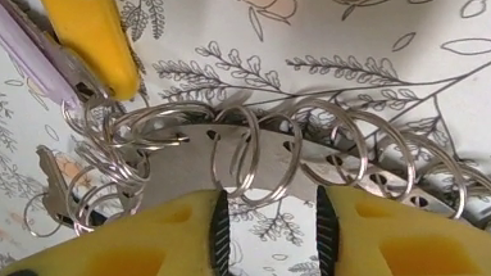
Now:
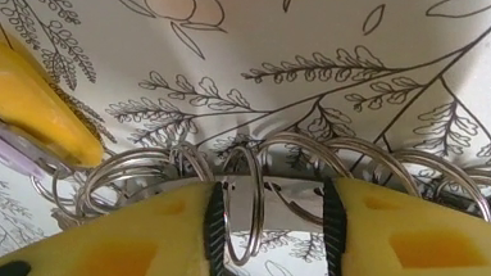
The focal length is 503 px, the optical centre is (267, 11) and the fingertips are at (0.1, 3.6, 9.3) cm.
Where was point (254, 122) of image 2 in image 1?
[277, 101]
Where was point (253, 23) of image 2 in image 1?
[313, 23]
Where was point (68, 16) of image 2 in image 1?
out of view
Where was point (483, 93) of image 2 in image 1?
[461, 114]
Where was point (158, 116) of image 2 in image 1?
[197, 79]
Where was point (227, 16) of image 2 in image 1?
[297, 13]
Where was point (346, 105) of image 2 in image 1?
[356, 103]
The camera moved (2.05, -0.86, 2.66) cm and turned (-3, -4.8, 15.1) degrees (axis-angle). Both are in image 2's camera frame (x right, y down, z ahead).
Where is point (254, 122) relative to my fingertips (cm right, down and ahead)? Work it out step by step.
In image 1: (277, 101)
Lens distortion: small
Corrected for the turn = (277, 101) rotated by (3, 4.8, -15.1) degrees = (338, 64)
Shift in x = 338 - 254 = 84 px
Pixels from centre = 338 - 267 = 71 px
Depth = (focal length * move right - pixels from centre * move ahead) / shift = (503 * 2.05 - 71 * 2.66) / 84 = (1031.15 - 188.86) / 84 = 842.29 / 84 = 10.0 cm
Right of the camera = (x - centre x) * depth / focal length = (254 - 267) * 10.0 / 503 = -0.3 cm
Down from the camera = (y - centre y) * depth / focal length = (122 - 11) * 10.0 / 503 = 2.2 cm
Offset = (right, down, depth) - fingertips = (-0.3, 2.2, 10.0) - (0.1, 3.6, 9.3) = (-0.4, -1.4, 0.7) cm
Would the fingertips close on that exact spot? maybe
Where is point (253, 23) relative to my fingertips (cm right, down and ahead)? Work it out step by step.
In image 1: (313, 23)
Lens distortion: small
Corrected for the turn = (313, 23) rotated by (3, 4.8, -15.1) degrees = (354, -21)
Shift in x = 354 - 253 = 101 px
Pixels from centre = 354 - 267 = 87 px
Depth = (focal length * move right - pixels from centre * move ahead) / shift = (503 * 2.05 - 87 * 2.66) / 101 = (1031.15 - 231.42) / 101 = 799.73 / 101 = 7.9 cm
Right of the camera = (x - centre x) * depth / focal length = (253 - 267) * 7.9 / 503 = -0.2 cm
Down from the camera = (y - centre y) * depth / focal length = (23 - 11) * 7.9 / 503 = 0.2 cm
Offset = (right, down, depth) - fingertips = (-0.2, 0.2, 7.9) - (0.1, 3.6, 9.3) = (-0.3, -3.4, -1.4) cm
Would the fingertips close on that exact spot? no
